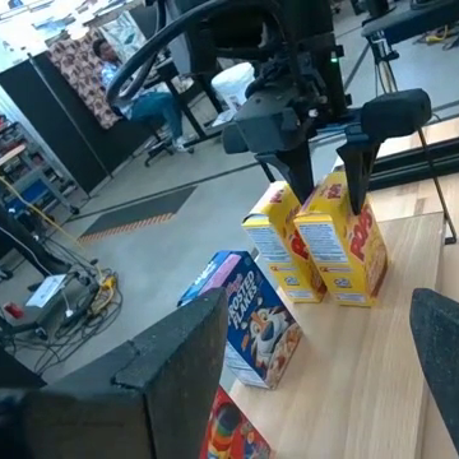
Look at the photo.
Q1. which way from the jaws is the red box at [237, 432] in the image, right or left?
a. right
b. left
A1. b.

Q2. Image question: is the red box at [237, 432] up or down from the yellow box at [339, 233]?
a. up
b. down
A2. b.

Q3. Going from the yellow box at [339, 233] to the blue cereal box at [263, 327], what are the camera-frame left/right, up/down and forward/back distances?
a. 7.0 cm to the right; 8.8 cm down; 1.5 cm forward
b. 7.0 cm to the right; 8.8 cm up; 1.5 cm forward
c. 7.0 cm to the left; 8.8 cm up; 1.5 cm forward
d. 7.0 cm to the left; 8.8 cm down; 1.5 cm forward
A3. d.

